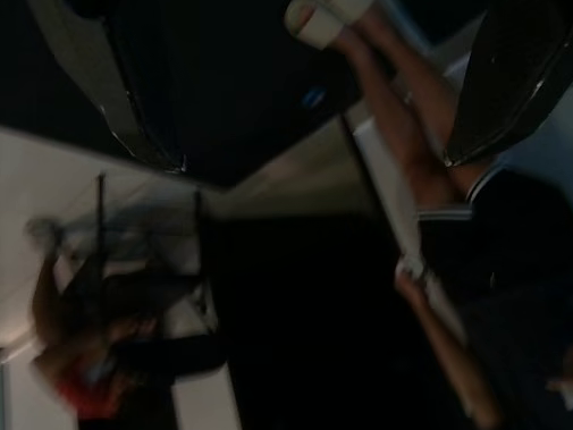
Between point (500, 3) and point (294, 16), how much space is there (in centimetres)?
102.7

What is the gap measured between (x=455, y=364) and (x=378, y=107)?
0.623 metres

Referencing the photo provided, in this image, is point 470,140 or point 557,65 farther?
point 470,140

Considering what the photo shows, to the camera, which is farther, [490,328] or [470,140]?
[490,328]

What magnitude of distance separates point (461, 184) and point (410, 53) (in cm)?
31.5

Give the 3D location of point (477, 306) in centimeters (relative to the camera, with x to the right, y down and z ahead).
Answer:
(40.4, 19.5, 96.6)

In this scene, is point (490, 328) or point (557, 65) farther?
point (490, 328)

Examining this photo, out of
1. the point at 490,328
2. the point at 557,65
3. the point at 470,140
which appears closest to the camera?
the point at 557,65

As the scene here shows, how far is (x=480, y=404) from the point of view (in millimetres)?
970

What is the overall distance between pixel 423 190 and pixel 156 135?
1.013 meters

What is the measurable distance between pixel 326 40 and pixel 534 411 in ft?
3.074

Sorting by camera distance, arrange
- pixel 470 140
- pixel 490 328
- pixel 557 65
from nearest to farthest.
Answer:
pixel 557 65 < pixel 470 140 < pixel 490 328

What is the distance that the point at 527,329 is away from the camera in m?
0.922

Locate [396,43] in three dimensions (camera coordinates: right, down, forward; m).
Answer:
(0.250, -0.391, 1.043)

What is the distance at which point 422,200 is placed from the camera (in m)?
1.045

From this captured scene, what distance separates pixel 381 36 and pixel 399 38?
4.1 cm

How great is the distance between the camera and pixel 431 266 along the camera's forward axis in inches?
40.75

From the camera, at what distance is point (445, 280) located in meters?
1.006

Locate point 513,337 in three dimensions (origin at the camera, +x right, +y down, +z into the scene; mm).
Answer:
(464, 251, 931)

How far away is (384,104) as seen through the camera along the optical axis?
1.095m

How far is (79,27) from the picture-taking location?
0.066 metres

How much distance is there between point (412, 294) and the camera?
109.5cm

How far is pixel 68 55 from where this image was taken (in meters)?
0.070
